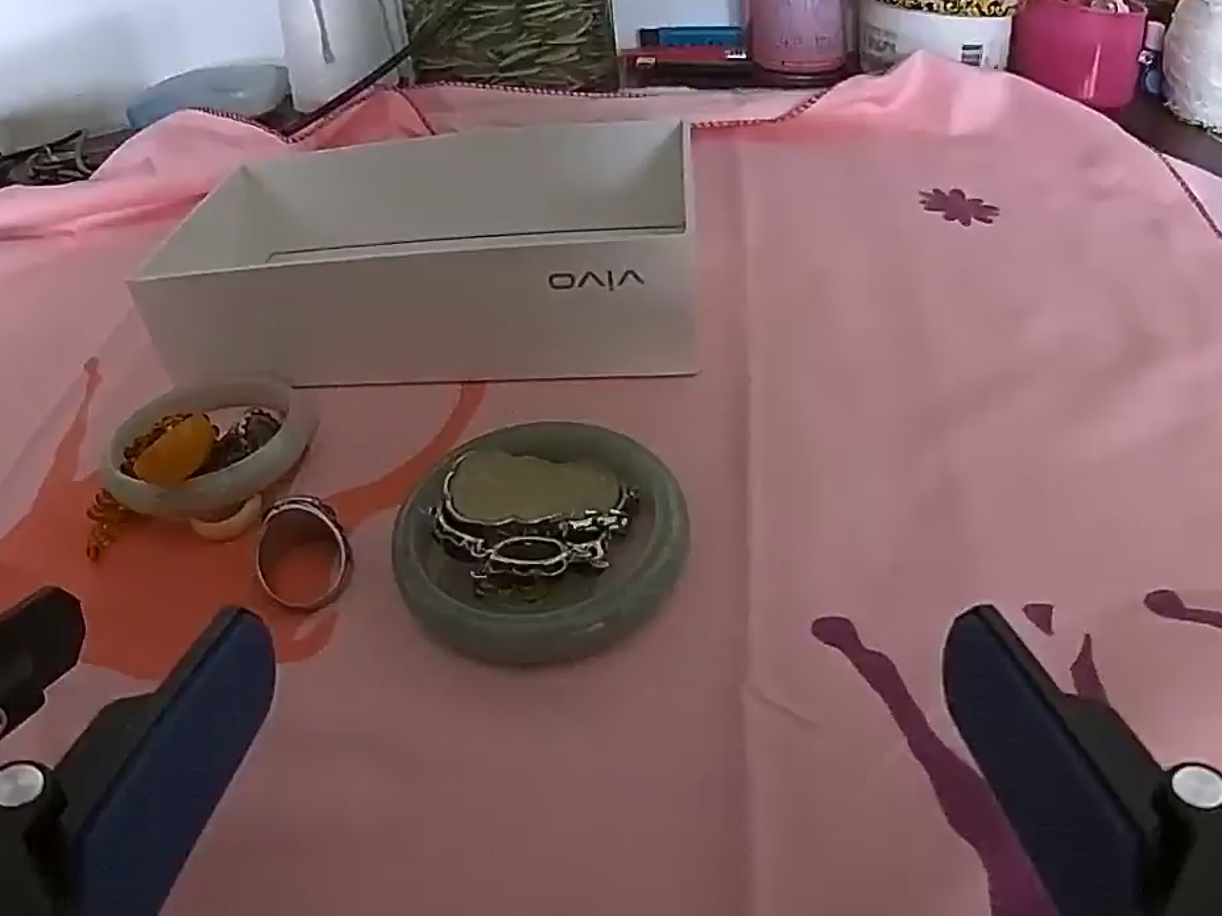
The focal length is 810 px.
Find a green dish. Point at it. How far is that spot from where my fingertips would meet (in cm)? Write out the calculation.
Where the fingertips would meet: pixel (612, 612), depth ~ 12.9 cm
Green dish: pixel (595, 612), depth ~ 16.8 cm
Ahead = object depth - fingertip depth = 16.8 - 12.9 = 3.9 cm
Right of the fingertips ~ -0.3 cm
Down from the fingertips ~ 1.1 cm
Straight-line distance = sqrt(ahead**2 + right**2 + down**2) = sqrt(3.9**2 + (-0.3)**2 + 1.1**2) = 4.1 cm
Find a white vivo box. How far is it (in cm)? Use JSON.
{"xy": [492, 255], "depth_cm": 22.1}
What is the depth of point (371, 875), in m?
0.132
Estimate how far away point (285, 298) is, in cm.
23.4
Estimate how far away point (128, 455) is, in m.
0.212
